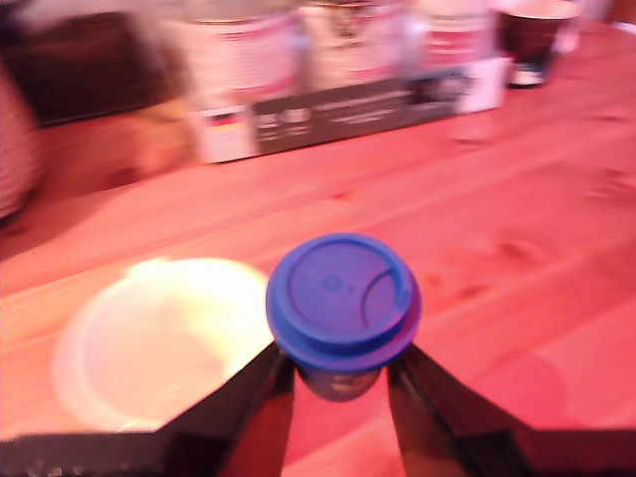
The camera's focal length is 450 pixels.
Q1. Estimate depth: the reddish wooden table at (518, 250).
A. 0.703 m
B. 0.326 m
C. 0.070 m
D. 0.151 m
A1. B.

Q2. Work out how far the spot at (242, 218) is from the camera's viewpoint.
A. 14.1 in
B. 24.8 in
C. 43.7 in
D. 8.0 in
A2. A.

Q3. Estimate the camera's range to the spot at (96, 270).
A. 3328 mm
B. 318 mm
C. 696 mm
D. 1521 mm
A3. B.

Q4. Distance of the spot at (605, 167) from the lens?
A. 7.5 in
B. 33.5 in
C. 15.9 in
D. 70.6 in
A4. C.

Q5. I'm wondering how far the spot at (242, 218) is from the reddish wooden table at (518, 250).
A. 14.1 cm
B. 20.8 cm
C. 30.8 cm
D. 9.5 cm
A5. B.

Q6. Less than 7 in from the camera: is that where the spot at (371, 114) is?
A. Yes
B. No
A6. B.

